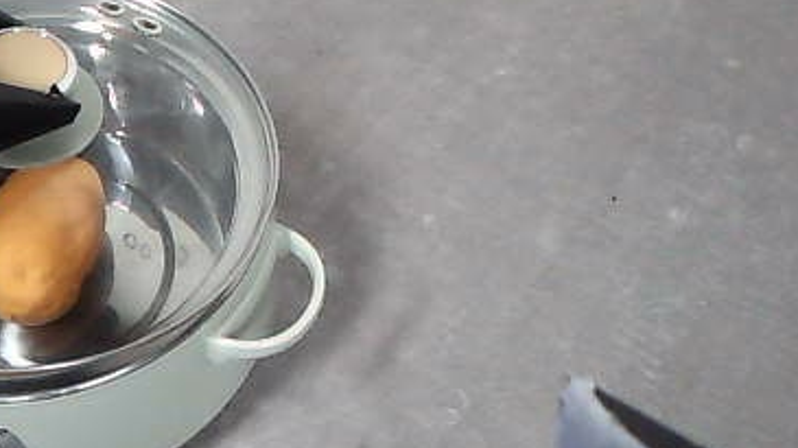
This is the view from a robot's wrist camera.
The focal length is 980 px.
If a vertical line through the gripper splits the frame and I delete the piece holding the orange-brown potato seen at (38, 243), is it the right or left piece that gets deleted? left
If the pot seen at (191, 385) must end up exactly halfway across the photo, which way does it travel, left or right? right
